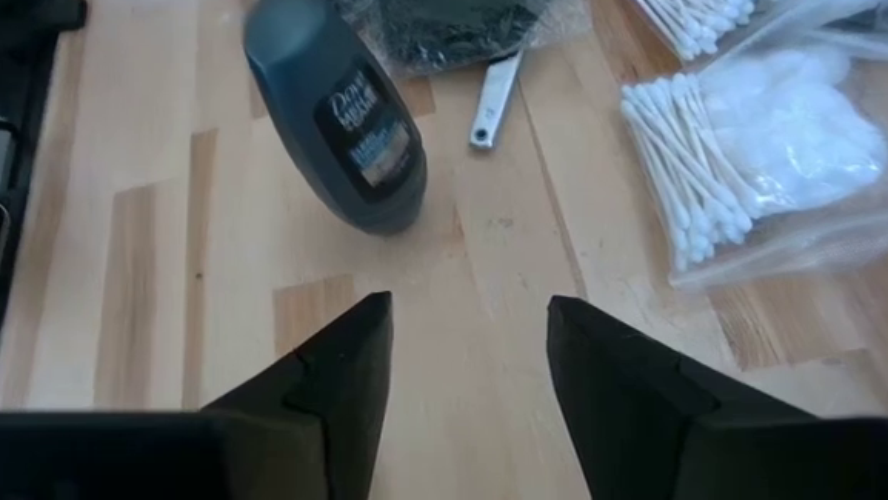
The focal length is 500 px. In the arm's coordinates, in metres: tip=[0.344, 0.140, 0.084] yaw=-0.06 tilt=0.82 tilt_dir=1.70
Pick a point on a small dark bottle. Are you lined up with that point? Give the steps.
Small dark bottle: pixel (339, 113)
Where the gripper would land if lowered vertically: (498, 377)
Error right in the image ~ -0.039 m
Error up in the image ~ 0.067 m
Image right, in the arm's axes = (cos(yaw), sin(yaw)) = (cos(-0.06), sin(-0.06)) = (0.998, -0.060)
Image up, in the arm's axes = (-sin(yaw), cos(yaw)) = (0.060, 0.998)
Move = error right * image right + error up * image up = -0.039 * (0.998, -0.060) + 0.067 * (0.060, 0.998) = (-0.035, 0.069) m
Target = tip + move = (0.344, 0.140) + (-0.035, 0.069) = (0.309, 0.209) m
Length of the move = sqrt((-0.035)**2 + 0.069**2) = 0.077 m
Lined up (within 0.02 m)? 0.077 >= 0.02, so no
